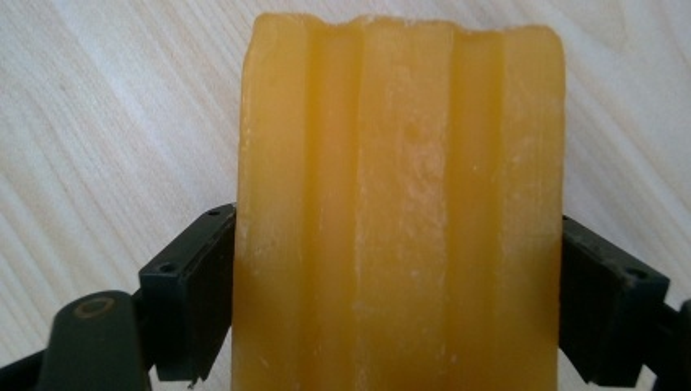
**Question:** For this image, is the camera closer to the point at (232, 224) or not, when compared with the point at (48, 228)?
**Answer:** yes

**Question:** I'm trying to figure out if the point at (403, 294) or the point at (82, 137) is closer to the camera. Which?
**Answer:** the point at (403, 294)

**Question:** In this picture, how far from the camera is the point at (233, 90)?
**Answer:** 10.4 centimeters

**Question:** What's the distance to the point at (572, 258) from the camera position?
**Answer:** 7.3 centimeters

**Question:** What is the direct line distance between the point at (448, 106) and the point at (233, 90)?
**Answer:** 6.3 centimeters

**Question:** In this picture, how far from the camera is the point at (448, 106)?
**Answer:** 7.7 centimeters

